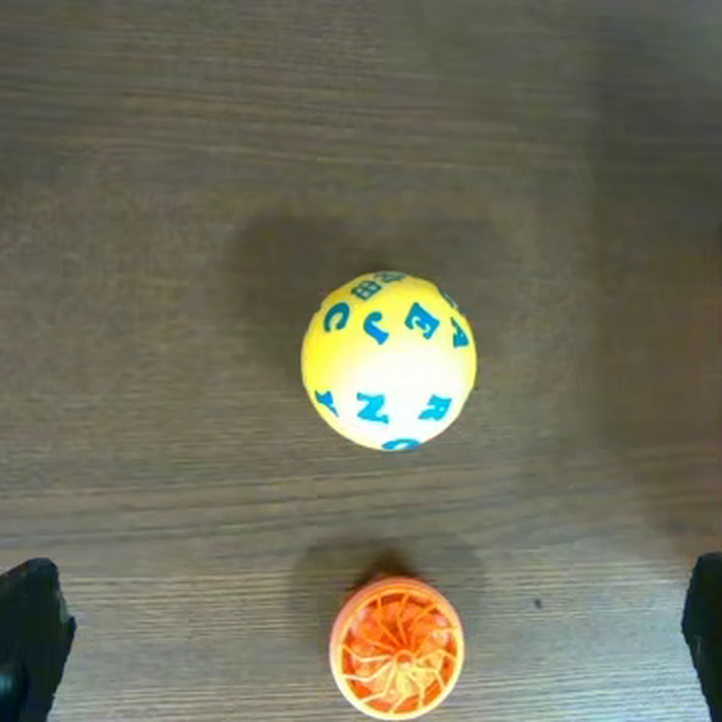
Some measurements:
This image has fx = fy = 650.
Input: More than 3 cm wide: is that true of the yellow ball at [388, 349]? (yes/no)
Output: yes
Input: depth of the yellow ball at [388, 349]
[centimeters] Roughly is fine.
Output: I'd say 22 cm.
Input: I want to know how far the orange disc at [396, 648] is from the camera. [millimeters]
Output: It's about 244 mm away.
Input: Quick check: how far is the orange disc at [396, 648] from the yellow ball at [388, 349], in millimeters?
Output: Straight line: 115 mm.
